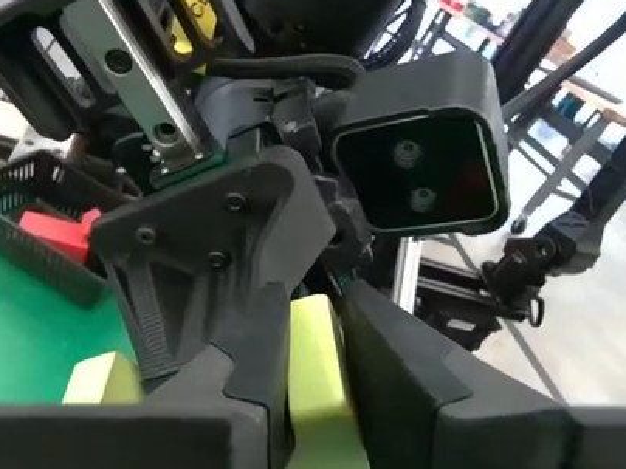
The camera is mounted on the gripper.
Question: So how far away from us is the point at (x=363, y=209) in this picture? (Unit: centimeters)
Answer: 18.2 centimeters

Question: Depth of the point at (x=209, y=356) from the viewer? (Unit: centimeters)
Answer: 7.1 centimeters

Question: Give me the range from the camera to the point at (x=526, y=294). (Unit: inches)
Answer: 29.5 inches

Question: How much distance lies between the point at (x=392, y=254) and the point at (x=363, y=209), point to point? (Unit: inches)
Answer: 19.0 inches

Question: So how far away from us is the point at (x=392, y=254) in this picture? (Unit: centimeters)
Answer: 65.6 centimeters

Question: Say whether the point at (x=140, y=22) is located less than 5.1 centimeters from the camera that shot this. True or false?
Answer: false

